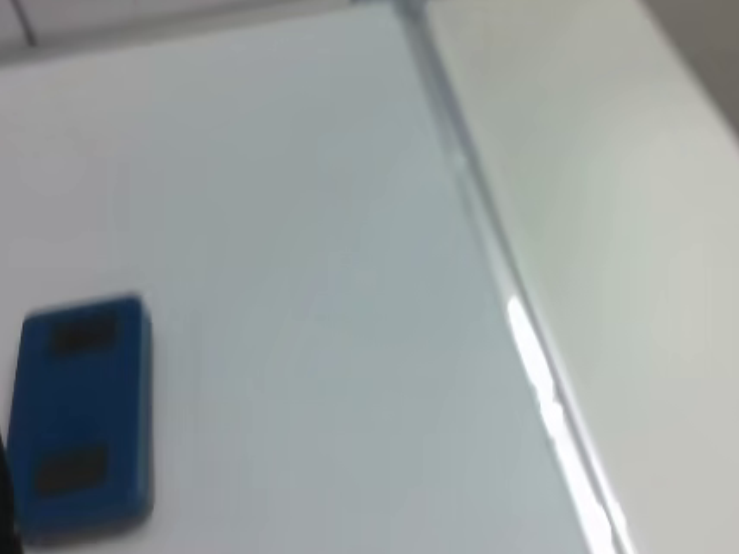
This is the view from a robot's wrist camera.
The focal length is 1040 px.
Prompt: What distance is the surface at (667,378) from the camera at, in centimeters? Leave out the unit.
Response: 47.5

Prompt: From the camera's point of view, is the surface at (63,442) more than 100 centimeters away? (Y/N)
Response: N

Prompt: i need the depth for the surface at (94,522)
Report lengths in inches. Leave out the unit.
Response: 17.6

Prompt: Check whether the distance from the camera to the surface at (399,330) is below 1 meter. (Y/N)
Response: Y

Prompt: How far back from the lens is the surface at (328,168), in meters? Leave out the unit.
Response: 0.606

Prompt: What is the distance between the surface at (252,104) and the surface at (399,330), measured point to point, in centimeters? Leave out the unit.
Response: 21.8

